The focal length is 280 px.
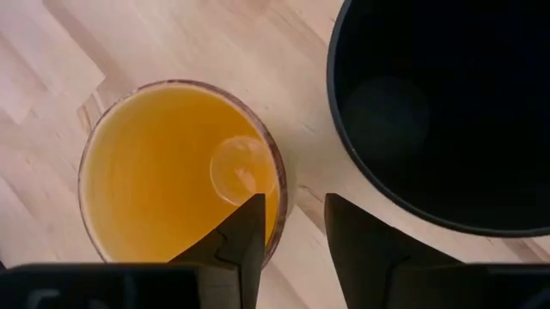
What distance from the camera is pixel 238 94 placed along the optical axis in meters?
0.206

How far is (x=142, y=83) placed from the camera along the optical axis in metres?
0.220

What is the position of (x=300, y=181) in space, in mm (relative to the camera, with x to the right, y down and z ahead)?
(19, 16, 199)

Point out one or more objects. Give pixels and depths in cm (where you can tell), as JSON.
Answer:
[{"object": "orange mug", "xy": [176, 167], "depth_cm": 16.5}, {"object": "black cup", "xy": [447, 102]}]

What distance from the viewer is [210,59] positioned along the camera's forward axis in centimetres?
21.0

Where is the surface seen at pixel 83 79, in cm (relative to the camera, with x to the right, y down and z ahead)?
(-15.7, -6.6, 23.0)

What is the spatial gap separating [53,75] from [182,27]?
4.85 inches

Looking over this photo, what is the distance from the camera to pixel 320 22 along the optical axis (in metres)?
0.195

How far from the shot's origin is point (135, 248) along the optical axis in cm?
12.5

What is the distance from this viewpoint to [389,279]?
0.061 m

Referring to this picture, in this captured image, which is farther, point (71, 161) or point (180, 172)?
point (71, 161)

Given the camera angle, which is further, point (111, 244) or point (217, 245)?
point (111, 244)

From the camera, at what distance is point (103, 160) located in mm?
120

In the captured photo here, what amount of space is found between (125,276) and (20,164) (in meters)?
0.292

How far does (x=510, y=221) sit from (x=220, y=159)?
6.59 inches

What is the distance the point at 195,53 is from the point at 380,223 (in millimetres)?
187

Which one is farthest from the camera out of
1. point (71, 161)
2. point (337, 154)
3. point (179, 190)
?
point (71, 161)

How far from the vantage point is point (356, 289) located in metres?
0.078
